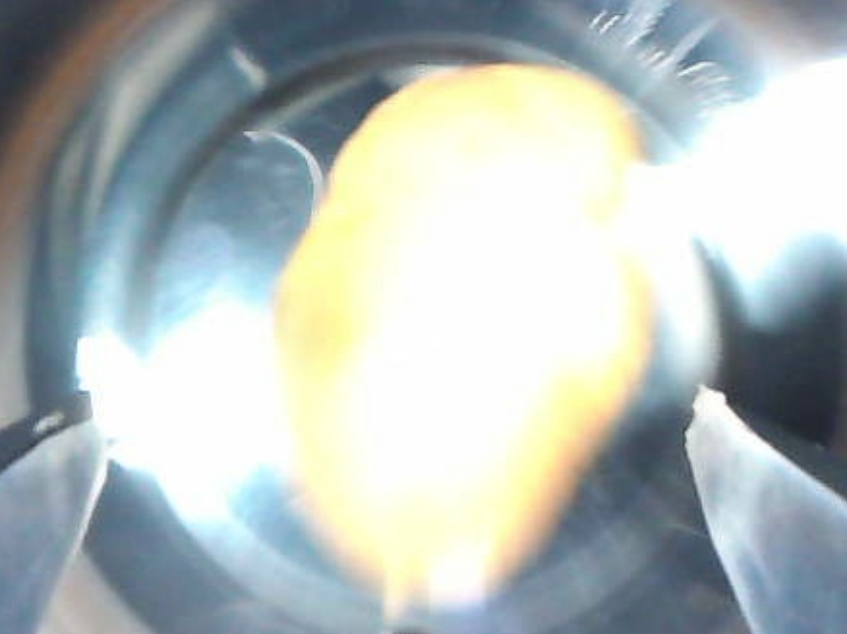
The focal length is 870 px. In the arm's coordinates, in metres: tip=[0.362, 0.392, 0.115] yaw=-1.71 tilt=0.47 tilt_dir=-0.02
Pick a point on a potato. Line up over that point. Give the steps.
Potato: at (461, 343)
Going straight down, the gripper lands at: (397, 411)
Error right in the picture ~ 0.010 m
Error up in the picture ~ 0.010 m
Picture right, in the arm's axes = (cos(yaw), sin(yaw)) = (cos(-1.71), sin(-1.71)) = (-0.139, -0.990)
Picture up, in the arm's axes = (-sin(yaw), cos(yaw)) = (0.990, -0.139)
Move = error right * picture right + error up * picture up = 0.010 * (-0.139, -0.990) + 0.010 * (0.990, -0.139) = (0.009, -0.011) m
New position = tip + move = (0.362, 0.392) + (0.009, -0.011) = (0.371, 0.381) m
Length of the move = sqrt(0.009**2 + (-0.011)**2) = 0.014 m
Lined up to begin with (within 0.02 m)? 0.014 < 0.02, so yes
